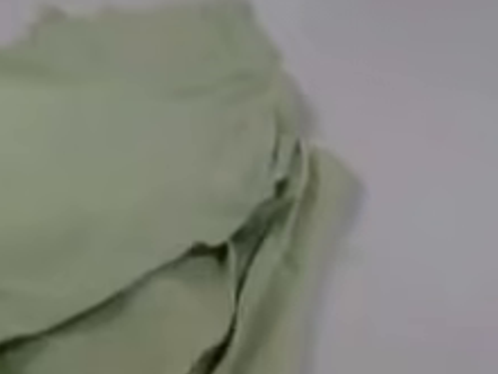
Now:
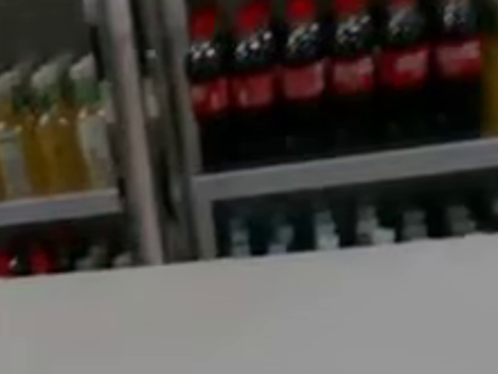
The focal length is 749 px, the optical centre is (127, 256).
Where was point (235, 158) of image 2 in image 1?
out of view
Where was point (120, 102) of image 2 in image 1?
out of view
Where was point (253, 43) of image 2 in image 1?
out of view
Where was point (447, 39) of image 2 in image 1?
out of view
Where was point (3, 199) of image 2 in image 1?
out of view
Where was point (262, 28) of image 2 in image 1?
out of view
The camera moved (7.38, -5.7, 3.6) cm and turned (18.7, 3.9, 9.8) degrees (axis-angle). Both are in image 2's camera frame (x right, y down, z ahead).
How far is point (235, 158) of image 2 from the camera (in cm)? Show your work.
Same point in image 1: out of view, so can't triangulate
Depth ≈ 116.7 cm
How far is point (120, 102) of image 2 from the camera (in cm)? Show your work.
Same point in image 1: out of view, so can't triangulate
Depth ≈ 104.6 cm
